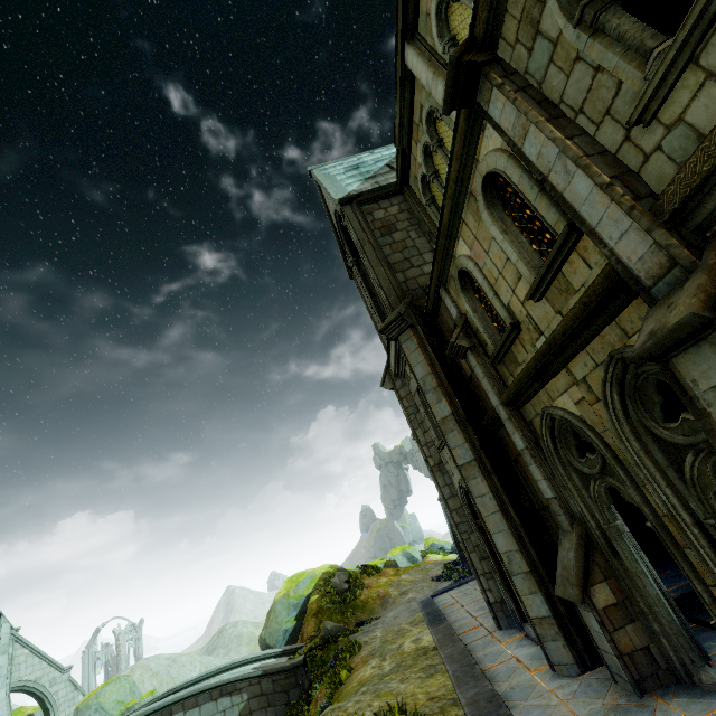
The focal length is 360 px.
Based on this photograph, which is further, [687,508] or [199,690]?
[199,690]

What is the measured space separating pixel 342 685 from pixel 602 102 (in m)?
17.0

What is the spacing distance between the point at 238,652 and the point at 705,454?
232 feet

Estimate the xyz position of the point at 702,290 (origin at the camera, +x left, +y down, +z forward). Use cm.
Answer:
(-264, -52, 274)

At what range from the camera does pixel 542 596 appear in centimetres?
724

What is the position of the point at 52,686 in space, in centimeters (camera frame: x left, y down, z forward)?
(1960, 2104, 2294)

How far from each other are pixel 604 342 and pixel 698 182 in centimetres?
221

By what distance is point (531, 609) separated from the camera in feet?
24.1

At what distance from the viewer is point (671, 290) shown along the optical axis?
324cm

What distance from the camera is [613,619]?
582 cm

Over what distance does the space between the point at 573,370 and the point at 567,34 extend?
407cm

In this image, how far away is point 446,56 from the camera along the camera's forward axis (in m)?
8.13

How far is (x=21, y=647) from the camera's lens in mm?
22016

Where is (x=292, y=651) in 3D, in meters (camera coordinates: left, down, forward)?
(3.48, 15.64, 19.06)

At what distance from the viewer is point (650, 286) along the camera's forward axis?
11.3ft

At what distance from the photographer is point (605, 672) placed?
20.7 ft

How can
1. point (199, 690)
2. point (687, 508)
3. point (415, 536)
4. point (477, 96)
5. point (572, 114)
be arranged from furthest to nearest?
point (415, 536) → point (199, 690) → point (477, 96) → point (687, 508) → point (572, 114)

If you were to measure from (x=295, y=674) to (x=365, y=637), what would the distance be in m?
3.75

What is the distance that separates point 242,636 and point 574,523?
228 feet

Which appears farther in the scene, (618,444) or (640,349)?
(618,444)

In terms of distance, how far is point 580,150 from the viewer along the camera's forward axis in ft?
12.2

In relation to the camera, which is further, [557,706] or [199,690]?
[199,690]

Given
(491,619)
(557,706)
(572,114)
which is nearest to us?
(572,114)
